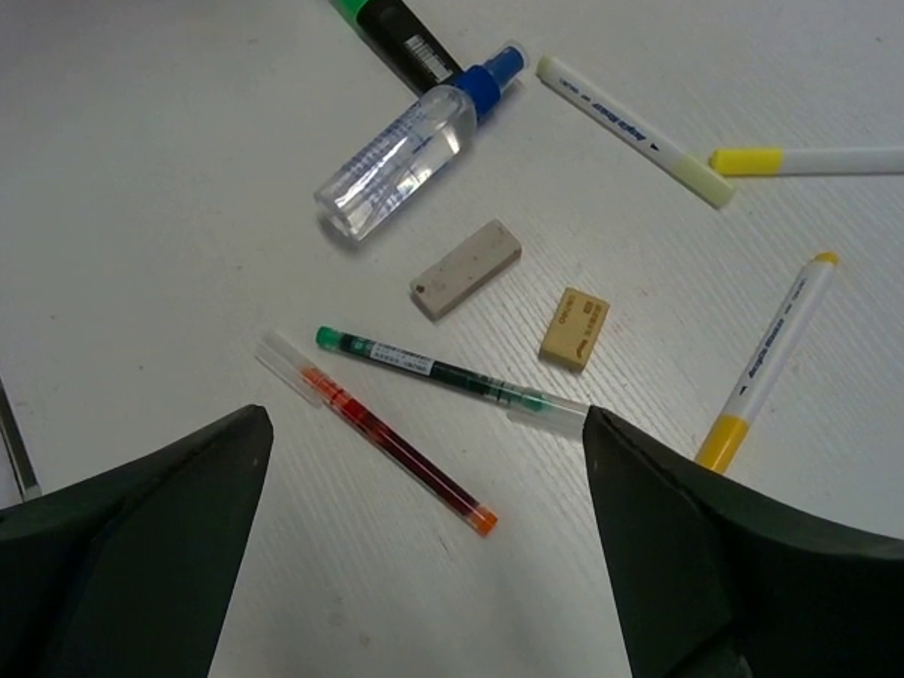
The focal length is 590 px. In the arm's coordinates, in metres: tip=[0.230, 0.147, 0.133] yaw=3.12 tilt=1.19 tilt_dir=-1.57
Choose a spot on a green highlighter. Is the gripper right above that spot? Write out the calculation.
Green highlighter: pixel (391, 21)
Spot straight below the gripper: (457, 474)
Offset right in the image: about -0.034 m
Offset up in the image: about 0.240 m
Image right, in the arm's axes = (cos(yaw), sin(yaw)) = (cos(3.12), sin(3.12)) = (-1.000, 0.022)
Image up, in the arm's axes = (-sin(yaw), cos(yaw)) = (-0.022, -1.000)
Move = offset right * image right + offset up * image up = -0.034 * (-1.000, 0.022) + 0.240 * (-0.022, -1.000) = (0.029, -0.241) m
Target = tip + move = (0.230, 0.147) + (0.029, -0.241) = (0.259, -0.094) m
Length of the move = sqrt(0.029^2 + (-0.241)^2) = 0.243 m
Lined up (within 0.02 m)? 0.243 >= 0.02, so no
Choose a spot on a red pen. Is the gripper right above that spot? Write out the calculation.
Red pen: pixel (398, 448)
Spot straight below the gripper: (457, 474)
Offset right in the image: about -0.026 m
Offset up in the image: about 0.010 m
Image right, in the arm's axes = (cos(yaw), sin(yaw)) = (cos(3.12), sin(3.12)) = (-1.000, 0.022)
Image up, in the arm's axes = (-sin(yaw), cos(yaw)) = (-0.022, -1.000)
Move = offset right * image right + offset up * image up = -0.026 * (-1.000, 0.022) + 0.010 * (-0.022, -1.000) = (0.026, -0.011) m
Target = tip + move = (0.230, 0.147) + (0.026, -0.011) = (0.256, 0.136) m
Length of the move = sqrt(0.026^2 + (-0.011)^2) = 0.028 m
Lined up (within 0.02 m)? 0.028 >= 0.02, so no
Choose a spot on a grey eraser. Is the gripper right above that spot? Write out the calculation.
Grey eraser: pixel (466, 268)
Spot straight below the gripper: (457, 474)
Offset right in the image: about 0.005 m
Offset up in the image: about 0.096 m
Image right, in the arm's axes = (cos(yaw), sin(yaw)) = (cos(3.12), sin(3.12)) = (-1.000, 0.022)
Image up, in the arm's axes = (-sin(yaw), cos(yaw)) = (-0.022, -1.000)
Move = offset right * image right + offset up * image up = 0.005 * (-1.000, 0.022) + 0.096 * (-0.022, -1.000) = (-0.007, -0.096) m
Target = tip + move = (0.230, 0.147) + (-0.007, -0.096) = (0.223, 0.051) m
Length of the move = sqrt((-0.007)^2 + (-0.096)^2) = 0.096 m
Lined up (within 0.02 m)? 0.096 >= 0.02, so no
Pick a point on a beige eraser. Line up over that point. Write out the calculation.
Beige eraser: pixel (574, 328)
Spot straight below the gripper: (457, 474)
Offset right in the image: about 0.055 m
Offset up in the image: about 0.063 m
Image right, in the arm's axes = (cos(yaw), sin(yaw)) = (cos(3.12), sin(3.12)) = (-1.000, 0.022)
Image up, in the arm's axes = (-sin(yaw), cos(yaw)) = (-0.022, -1.000)
Move = offset right * image right + offset up * image up = 0.055 * (-1.000, 0.022) + 0.063 * (-0.022, -1.000) = (-0.056, -0.062) m
Target = tip + move = (0.230, 0.147) + (-0.056, -0.062) = (0.174, 0.085) m
Length of the move = sqrt((-0.056)^2 + (-0.062)^2) = 0.084 m
Lined up to begin with (within 0.02 m)? 0.084 >= 0.02, so no
